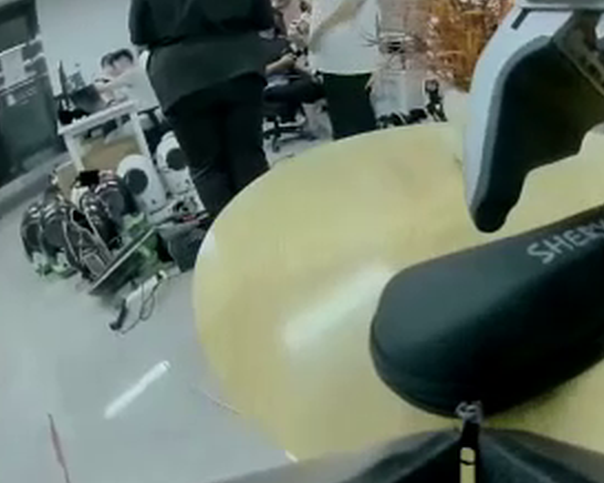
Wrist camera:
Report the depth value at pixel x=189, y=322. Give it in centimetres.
about 144.5 centimetres
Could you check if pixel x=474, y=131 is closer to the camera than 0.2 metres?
yes
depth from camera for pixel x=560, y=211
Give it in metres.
about 0.214 metres
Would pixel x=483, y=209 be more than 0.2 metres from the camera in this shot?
no
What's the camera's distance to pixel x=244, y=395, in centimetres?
about 15.8 centimetres
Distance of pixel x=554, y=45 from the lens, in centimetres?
about 10.0 centimetres
